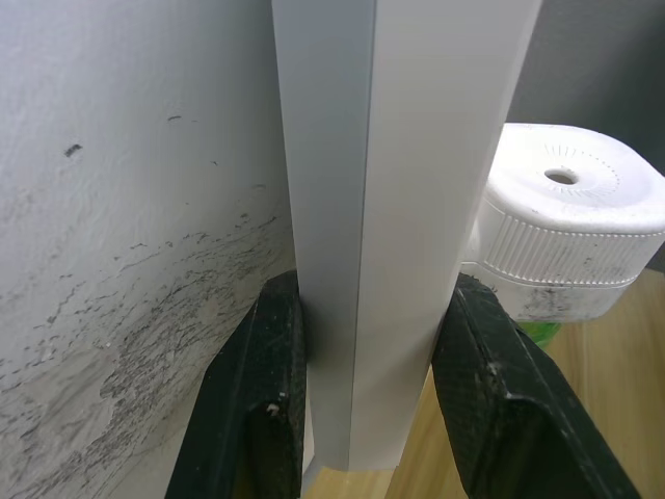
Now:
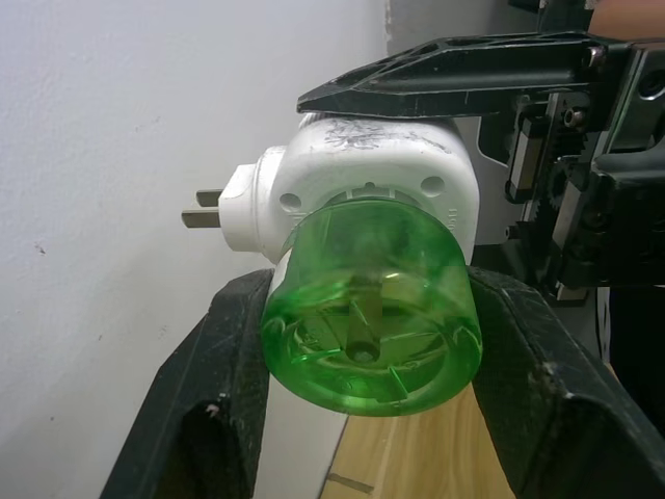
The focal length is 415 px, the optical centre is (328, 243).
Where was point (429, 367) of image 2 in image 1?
out of view
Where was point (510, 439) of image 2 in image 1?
on the gripper
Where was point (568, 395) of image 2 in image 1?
on the gripper
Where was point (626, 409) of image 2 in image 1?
on the gripper
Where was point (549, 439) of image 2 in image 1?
on the gripper
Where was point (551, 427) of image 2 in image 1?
on the gripper
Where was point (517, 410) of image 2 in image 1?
on the gripper
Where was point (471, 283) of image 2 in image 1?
on the gripper
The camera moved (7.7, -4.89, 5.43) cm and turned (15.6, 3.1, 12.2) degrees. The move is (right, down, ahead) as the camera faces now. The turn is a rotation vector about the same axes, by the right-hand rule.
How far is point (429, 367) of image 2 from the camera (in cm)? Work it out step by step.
In image 1: out of view, so can't triangulate
Depth by eye ≈ 7.6 cm
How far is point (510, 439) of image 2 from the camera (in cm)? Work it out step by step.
In image 1: it moves with the camera, so can't triangulate
Depth by eye ≈ 6.8 cm
